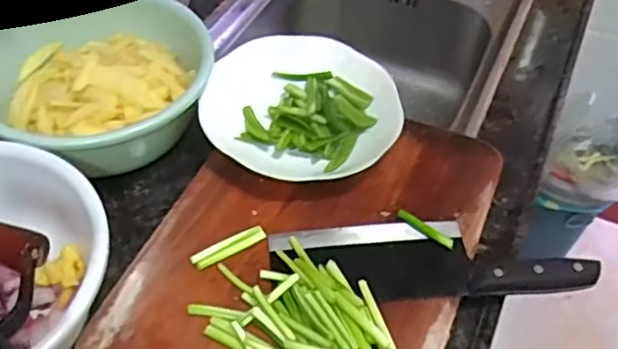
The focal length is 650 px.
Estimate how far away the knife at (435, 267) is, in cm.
60.1
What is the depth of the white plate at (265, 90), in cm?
70.5
